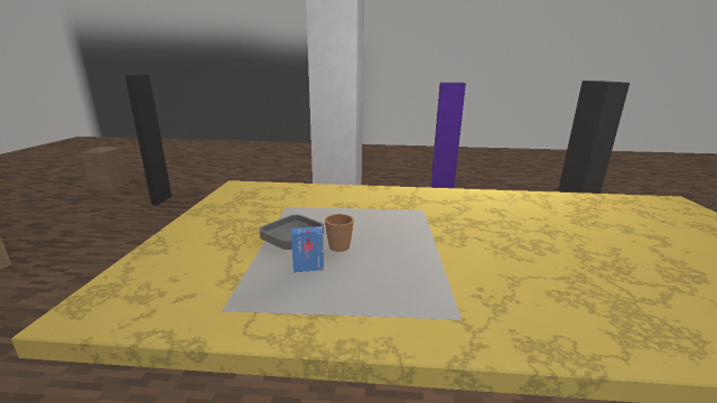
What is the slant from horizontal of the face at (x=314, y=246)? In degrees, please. 90
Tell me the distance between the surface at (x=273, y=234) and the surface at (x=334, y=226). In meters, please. 0.127
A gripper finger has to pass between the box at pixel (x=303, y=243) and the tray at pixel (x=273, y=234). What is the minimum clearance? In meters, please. 0.054
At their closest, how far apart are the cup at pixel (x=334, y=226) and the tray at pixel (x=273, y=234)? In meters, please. 0.032
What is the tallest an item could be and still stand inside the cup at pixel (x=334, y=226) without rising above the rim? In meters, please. 0.041
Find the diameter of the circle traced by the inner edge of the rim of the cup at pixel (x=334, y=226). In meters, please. 0.040
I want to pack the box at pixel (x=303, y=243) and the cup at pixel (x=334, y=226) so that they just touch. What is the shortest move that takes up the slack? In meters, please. 0.037
